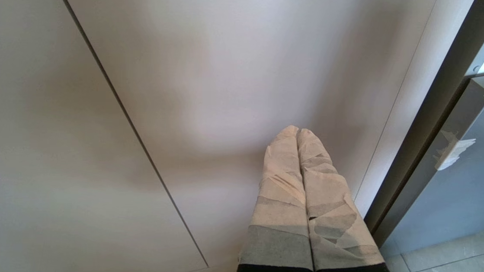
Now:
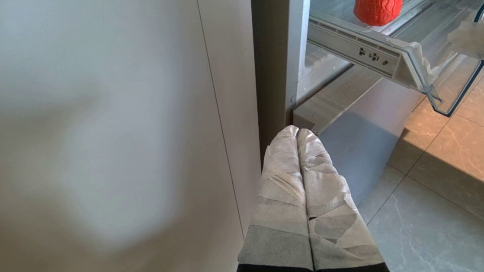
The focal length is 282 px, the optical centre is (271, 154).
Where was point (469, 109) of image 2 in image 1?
out of view
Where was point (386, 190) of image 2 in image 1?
hidden
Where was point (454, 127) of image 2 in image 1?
out of view
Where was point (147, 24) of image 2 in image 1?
out of view
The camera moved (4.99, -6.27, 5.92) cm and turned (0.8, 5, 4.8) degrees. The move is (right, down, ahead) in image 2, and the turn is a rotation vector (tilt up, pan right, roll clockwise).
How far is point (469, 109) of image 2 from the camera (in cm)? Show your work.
Match in image 1: out of view, so can't triangulate
Depth by eye: about 159.2 cm
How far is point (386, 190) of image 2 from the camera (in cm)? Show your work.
Match in image 1: hidden, so can't triangulate
Depth by eye: about 127.9 cm
